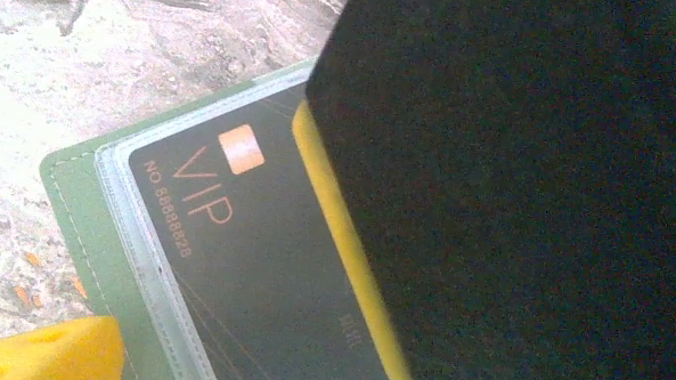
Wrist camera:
**From the wrist camera view, how far is the yellow strip from the fingertips, in cm?**
4.9

